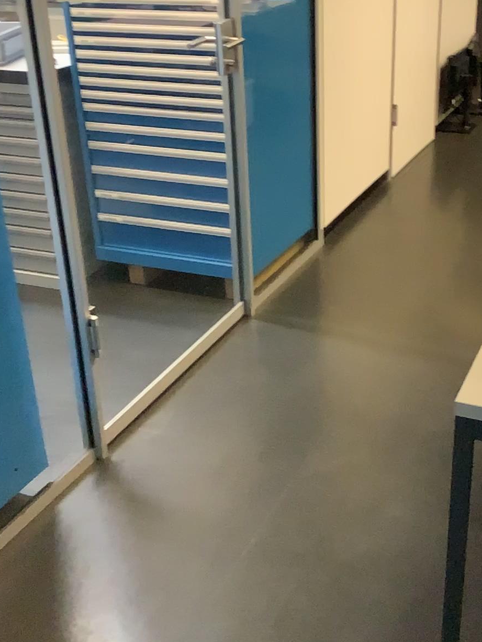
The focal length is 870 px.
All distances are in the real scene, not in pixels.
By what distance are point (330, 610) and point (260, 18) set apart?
2157 millimetres

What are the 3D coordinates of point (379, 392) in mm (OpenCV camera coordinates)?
(451, 234, 2823)

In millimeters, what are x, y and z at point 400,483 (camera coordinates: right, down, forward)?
(440, 449, 2399)

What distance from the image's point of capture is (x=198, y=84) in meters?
3.22

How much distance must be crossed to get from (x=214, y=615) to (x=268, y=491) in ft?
1.57

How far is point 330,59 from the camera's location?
3.89 m

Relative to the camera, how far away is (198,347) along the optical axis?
307 centimetres

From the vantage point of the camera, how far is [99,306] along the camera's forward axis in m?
3.50

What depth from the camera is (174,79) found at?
3.25 metres

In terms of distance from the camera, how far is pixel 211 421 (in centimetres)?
273

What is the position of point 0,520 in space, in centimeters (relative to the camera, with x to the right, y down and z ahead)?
(-61, 51, 229)

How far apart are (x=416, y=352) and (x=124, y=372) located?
1016 millimetres

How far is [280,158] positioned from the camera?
365cm

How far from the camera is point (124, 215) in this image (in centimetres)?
361

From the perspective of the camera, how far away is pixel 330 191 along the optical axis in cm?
417
